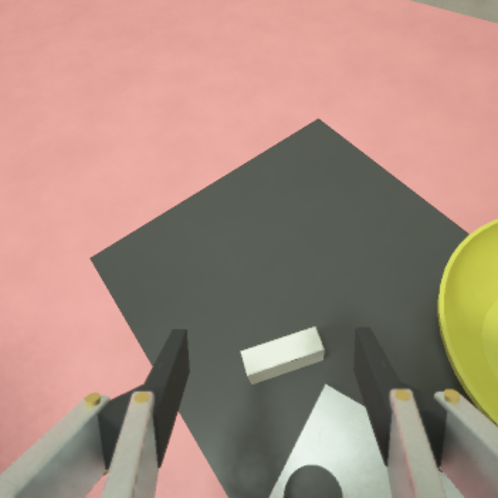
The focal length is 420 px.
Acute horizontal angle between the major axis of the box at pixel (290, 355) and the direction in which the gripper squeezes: 17°
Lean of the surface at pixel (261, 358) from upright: 90°
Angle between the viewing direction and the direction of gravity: 31°
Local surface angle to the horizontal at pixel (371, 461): 0°
